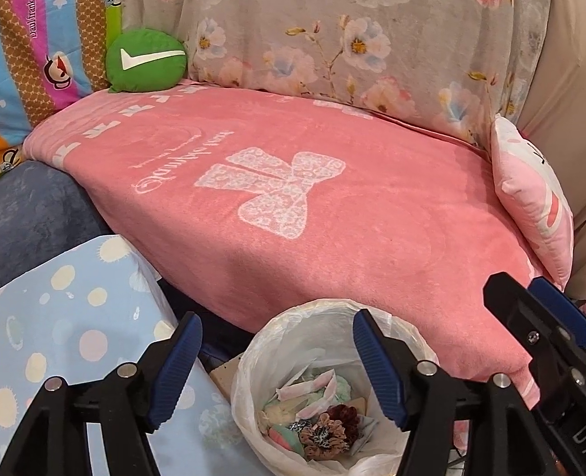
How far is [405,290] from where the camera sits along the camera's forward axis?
0.359 meters

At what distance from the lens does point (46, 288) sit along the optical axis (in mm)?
311

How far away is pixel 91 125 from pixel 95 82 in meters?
0.364

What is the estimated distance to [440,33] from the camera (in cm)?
54.6

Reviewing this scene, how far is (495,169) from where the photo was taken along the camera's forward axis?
53.1 centimetres

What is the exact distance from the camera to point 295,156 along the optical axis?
1.887 feet

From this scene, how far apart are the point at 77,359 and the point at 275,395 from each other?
12.41 inches

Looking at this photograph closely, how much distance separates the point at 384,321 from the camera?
1.130 feet

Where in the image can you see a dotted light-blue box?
[32, 354]

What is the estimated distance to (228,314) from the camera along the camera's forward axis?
505 mm

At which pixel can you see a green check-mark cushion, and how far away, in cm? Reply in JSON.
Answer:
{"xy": [147, 66], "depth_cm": 83.8}

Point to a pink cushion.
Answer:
[532,205]

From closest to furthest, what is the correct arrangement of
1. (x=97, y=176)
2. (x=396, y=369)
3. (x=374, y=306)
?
(x=396, y=369) < (x=374, y=306) < (x=97, y=176)

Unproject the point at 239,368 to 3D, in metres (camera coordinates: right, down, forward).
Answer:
(-0.056, 0.139, 0.270)

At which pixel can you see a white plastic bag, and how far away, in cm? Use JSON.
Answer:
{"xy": [257, 372], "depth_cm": 30.5}

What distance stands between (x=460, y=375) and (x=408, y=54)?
81.4 cm

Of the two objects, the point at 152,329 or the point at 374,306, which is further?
the point at 374,306

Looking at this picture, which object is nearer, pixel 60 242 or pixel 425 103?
pixel 60 242

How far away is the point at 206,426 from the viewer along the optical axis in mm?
237

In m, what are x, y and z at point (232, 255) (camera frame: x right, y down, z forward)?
(-0.089, 0.026, 0.403)

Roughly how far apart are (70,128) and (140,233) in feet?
1.790
